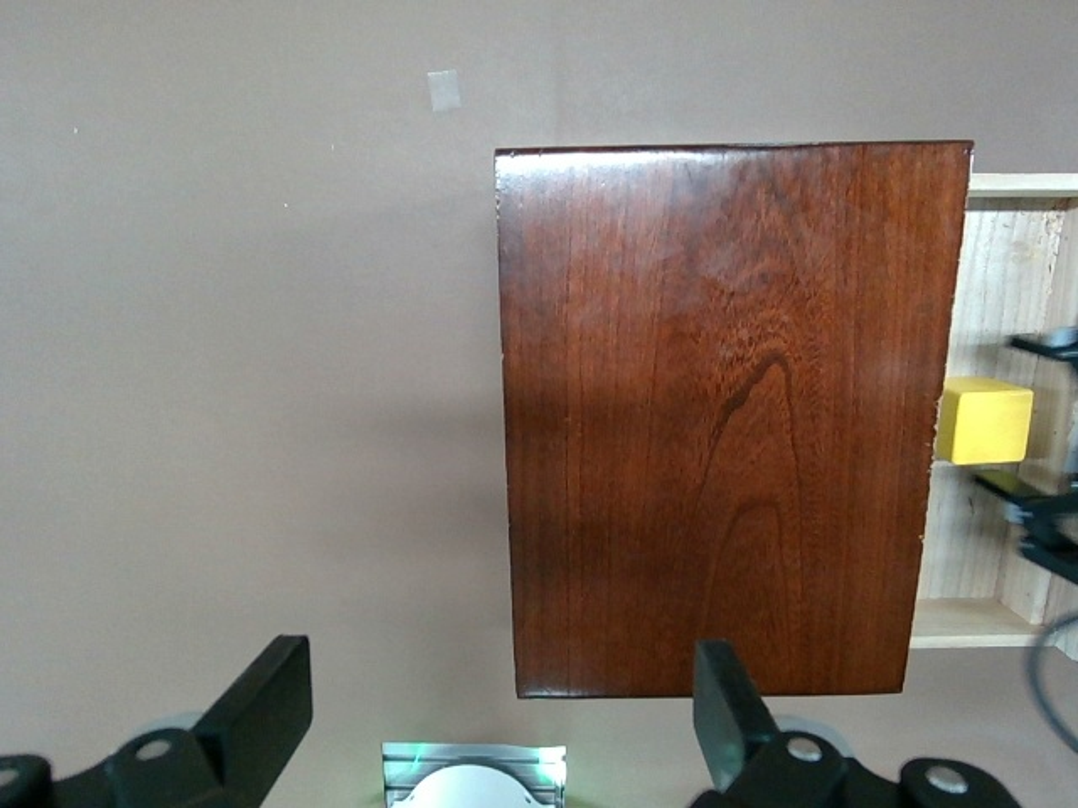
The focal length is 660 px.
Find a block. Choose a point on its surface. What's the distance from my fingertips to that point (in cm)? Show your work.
Where the fingertips would meet: pixel (503, 658), depth ≈ 16.4 cm
Block: pixel (986, 413), depth ≈ 42.2 cm
Ahead = object depth − fingertip depth = 42.2 − 16.4 = 25.8 cm
Right of the fingertips ≈ 29.8 cm
Down from the fingertips ≈ -6.1 cm
Total distance = √(ahead² + right² + down²) = √(25.8² + 29.8² + (-6.1)²) = 39.9 cm
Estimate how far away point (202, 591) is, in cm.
65.0
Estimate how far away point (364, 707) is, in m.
0.680
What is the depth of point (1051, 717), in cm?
66.9
